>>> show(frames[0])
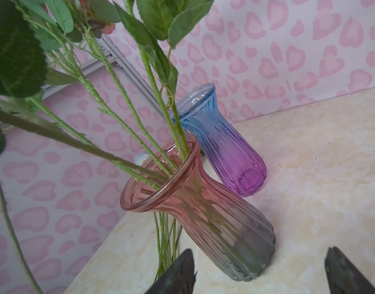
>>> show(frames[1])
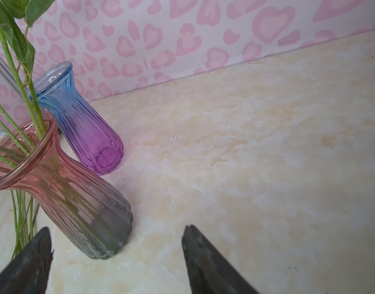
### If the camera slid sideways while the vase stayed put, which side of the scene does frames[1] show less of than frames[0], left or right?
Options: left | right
left

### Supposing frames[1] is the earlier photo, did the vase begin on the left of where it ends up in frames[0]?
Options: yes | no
yes

